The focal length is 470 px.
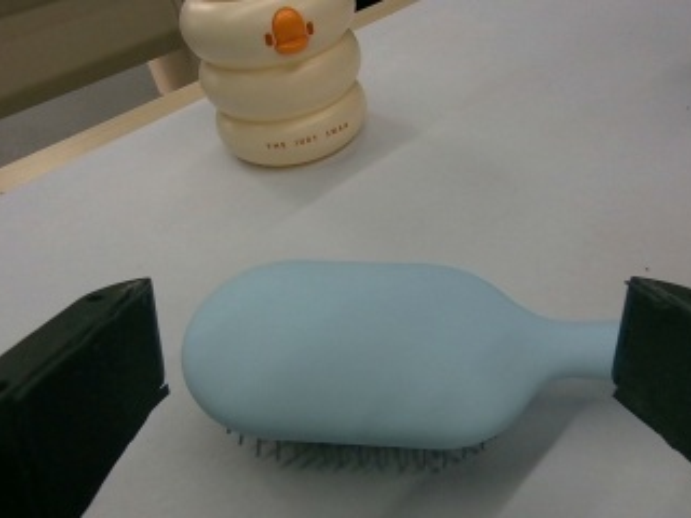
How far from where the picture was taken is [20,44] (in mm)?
1135

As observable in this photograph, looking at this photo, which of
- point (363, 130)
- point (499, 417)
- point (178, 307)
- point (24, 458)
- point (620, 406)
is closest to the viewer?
point (24, 458)

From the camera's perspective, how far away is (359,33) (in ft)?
1.522

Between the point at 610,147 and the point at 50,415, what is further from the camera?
the point at 610,147

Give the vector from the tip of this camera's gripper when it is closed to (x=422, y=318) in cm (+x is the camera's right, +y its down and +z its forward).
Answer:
(1.6, 1.3, 4.7)

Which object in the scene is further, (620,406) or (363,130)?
(363,130)

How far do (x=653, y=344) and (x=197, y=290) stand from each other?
0.685 ft

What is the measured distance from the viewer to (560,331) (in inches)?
6.35

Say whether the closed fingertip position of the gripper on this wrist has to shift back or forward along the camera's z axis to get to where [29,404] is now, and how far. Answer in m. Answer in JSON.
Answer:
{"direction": "back", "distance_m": 0.054}

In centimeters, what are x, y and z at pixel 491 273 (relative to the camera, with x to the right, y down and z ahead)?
(7.0, 0.7, 22.3)

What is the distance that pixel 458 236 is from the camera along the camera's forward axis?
0.244 m

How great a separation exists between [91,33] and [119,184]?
3.714ft

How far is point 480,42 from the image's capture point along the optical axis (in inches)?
16.27

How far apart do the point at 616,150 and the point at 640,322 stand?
0.244 metres

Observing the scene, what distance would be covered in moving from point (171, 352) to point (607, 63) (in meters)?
0.371

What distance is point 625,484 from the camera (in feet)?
0.495

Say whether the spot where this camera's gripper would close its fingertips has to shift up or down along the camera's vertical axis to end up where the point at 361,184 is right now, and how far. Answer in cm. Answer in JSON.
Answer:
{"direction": "up", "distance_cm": 5.3}

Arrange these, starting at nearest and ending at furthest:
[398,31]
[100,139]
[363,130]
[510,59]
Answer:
[363,130]
[510,59]
[100,139]
[398,31]

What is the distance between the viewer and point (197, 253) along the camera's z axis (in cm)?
26.2

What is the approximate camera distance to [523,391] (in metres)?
0.152

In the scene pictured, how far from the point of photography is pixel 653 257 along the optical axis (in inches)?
8.48

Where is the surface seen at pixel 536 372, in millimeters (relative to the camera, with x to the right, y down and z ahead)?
(64, 38, 154)

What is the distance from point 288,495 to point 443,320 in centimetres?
8.2

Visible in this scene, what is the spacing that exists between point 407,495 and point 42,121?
5.804 ft

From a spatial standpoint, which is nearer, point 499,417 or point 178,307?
point 499,417

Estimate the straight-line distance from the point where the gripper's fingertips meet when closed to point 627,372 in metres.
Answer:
0.052

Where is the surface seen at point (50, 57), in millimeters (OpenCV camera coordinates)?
(-741, -508, 1178)
